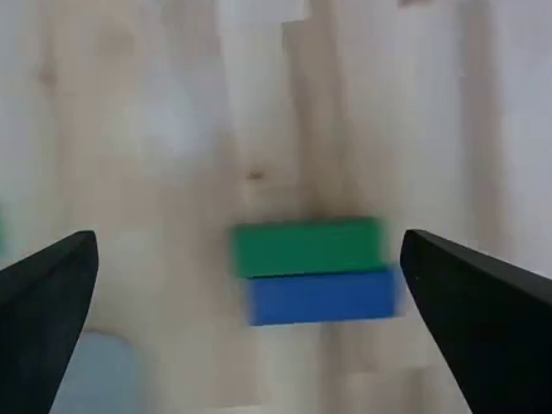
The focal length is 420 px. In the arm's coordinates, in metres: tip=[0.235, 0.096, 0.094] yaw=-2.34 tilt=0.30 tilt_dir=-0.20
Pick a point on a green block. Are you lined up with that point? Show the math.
Green block: pixel (312, 247)
Where the gripper would land: (274, 195)
Offset right in the image: about 0.019 m
Offset up in the image: about -0.022 m
Image right, in the arm's axes = (cos(yaw), sin(yaw)) = (cos(-2.34), sin(-2.34)) = (-0.696, -0.718)
Image up, in the arm's axes = (-sin(yaw), cos(yaw)) = (0.718, -0.696)
Move = offset right * image right + offset up * image up = 0.019 * (-0.696, -0.718) + (-0.022) * (0.718, -0.696) = (-0.029, 0.002) m
New position = tip + move = (0.235, 0.096) + (-0.029, 0.002) = (0.206, 0.098) m
Distance to move = sqrt((-0.029)^2 + 0.002^2) = 0.029 m
Lined up (within 0.02 m)? 0.029 >= 0.02, so no
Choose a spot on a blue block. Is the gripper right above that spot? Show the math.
Blue block: pixel (340, 297)
Where the gripper would land: (274, 195)
Offset right in the image: about 0.032 m
Offset up in the image: about -0.046 m
Image right, in the arm's axes = (cos(yaw), sin(yaw)) = (cos(-2.34), sin(-2.34)) = (-0.696, -0.718)
Image up, in the arm's axes = (-sin(yaw), cos(yaw)) = (0.718, -0.696)
Move = offset right * image right + offset up * image up = 0.032 * (-0.696, -0.718) + (-0.046) * (0.718, -0.696) = (-0.055, 0.009) m
New position = tip + move = (0.235, 0.096) + (-0.055, 0.009) = (0.180, 0.105) m
Distance to move = sqrt((-0.055)^2 + 0.009^2) = 0.056 m
Lined up (within 0.02 m)? 0.056 >= 0.02, so no
